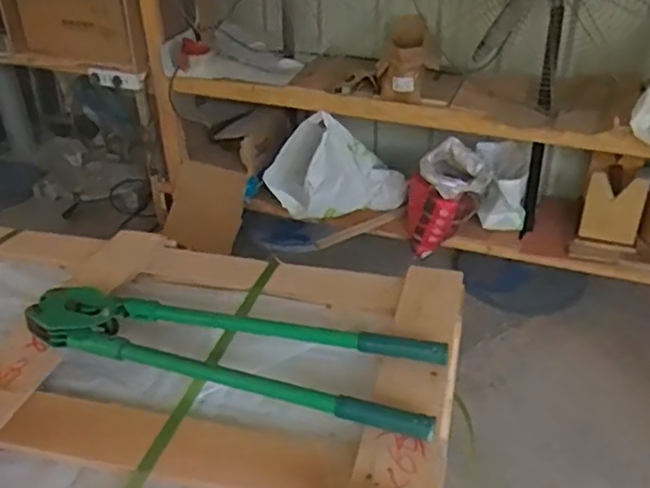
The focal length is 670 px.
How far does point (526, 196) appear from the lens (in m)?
2.172

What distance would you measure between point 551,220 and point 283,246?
3.058 feet

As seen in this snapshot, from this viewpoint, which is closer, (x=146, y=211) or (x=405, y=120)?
(x=405, y=120)

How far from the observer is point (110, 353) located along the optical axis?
2.606ft

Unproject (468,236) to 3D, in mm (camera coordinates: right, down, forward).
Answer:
(472, -25, 2199)

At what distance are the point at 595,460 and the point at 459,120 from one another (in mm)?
1019

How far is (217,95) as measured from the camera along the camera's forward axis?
2201 millimetres

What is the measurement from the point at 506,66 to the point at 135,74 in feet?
3.892

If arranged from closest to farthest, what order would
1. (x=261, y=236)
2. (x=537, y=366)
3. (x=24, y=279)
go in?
(x=24, y=279)
(x=537, y=366)
(x=261, y=236)

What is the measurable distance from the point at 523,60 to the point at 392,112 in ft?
1.349

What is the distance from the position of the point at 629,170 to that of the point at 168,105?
1553mm

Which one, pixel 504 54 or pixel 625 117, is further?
pixel 504 54

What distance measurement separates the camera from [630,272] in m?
2.090

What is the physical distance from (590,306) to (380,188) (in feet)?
2.576

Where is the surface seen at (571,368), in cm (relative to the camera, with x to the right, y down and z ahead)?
(71.6, 36.2, 193.5)

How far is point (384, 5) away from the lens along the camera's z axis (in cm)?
214.3

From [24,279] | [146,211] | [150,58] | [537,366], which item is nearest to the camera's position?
[24,279]

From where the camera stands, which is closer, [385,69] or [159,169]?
[385,69]

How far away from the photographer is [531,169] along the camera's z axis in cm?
212.2

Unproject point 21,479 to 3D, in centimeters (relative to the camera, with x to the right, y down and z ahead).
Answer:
(-31.8, 24.6, 69.9)

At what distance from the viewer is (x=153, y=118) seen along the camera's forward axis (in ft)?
7.760

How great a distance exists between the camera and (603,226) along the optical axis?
6.868 ft

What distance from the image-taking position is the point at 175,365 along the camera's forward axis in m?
0.801
